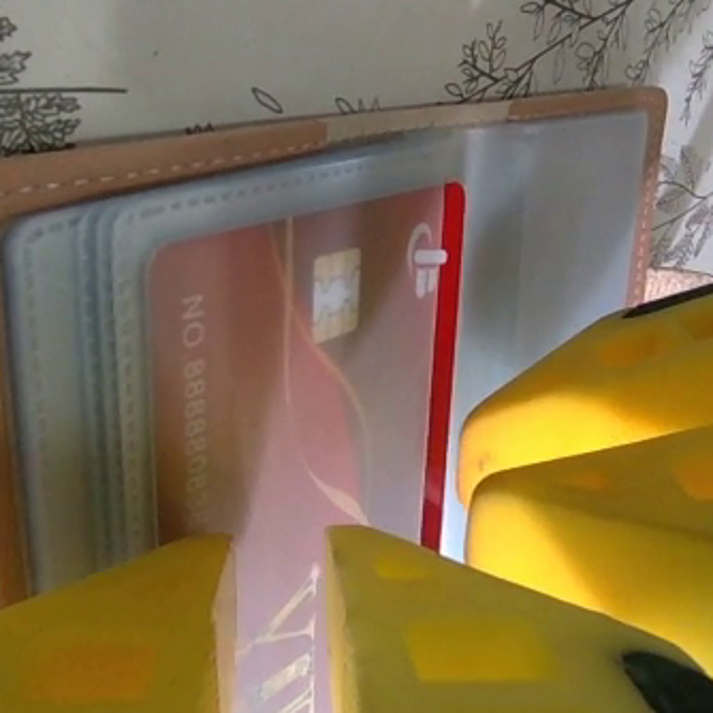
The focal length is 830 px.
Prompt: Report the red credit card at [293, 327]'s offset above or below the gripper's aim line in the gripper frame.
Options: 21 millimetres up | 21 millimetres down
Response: 21 millimetres up

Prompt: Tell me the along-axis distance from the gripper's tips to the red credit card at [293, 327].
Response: 18 millimetres

